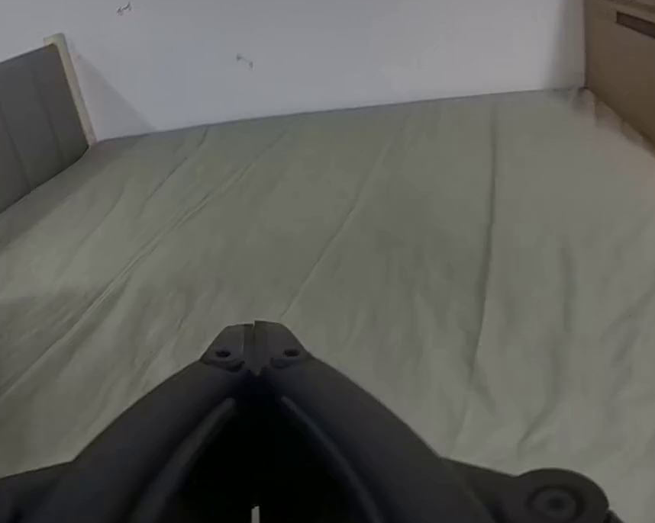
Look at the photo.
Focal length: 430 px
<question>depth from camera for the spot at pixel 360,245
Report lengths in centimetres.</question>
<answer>59.2</answer>
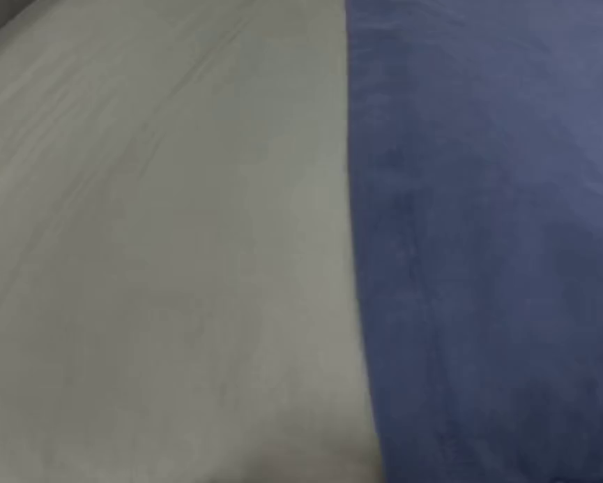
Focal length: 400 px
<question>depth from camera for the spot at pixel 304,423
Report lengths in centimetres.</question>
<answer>9.4</answer>
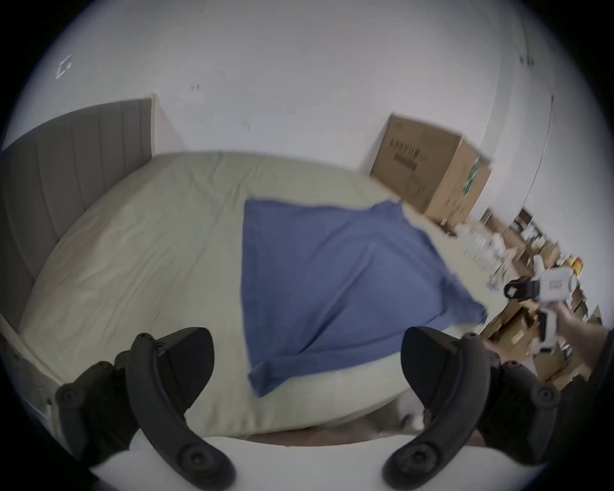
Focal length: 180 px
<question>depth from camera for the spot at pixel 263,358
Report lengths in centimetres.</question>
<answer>20.4</answer>
